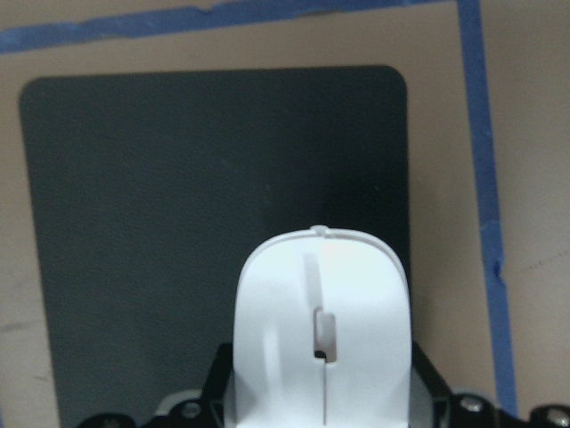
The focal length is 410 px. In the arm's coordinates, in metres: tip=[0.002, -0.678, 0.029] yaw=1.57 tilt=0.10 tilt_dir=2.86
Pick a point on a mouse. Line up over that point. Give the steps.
Mouse: at (321, 330)
Going straight down, the gripper lands at: (317, 363)
Offset right in the picture ≈ -0.001 m
Offset up in the picture ≈ 0.022 m
Picture right, in the arm's axes = (cos(yaw), sin(yaw)) = (cos(1.57), sin(1.57)) = (0.001, 1.000)
Picture up, in the arm's axes = (-sin(yaw), cos(yaw)) = (-1.000, 0.001)
Move = offset right × picture right + offset up × picture up = -0.001 × (0.001, 1.000) + 0.022 × (-1.000, 0.001) = (-0.022, -0.001) m
Target = tip + move = (0.002, -0.678) + (-0.022, -0.001) = (-0.020, -0.679) m
Length of the move = √((-0.022)² + (-0.001)²) = 0.022 m
Lined up already (within 0.02 m)? 0.022 ≥ 0.02, so no
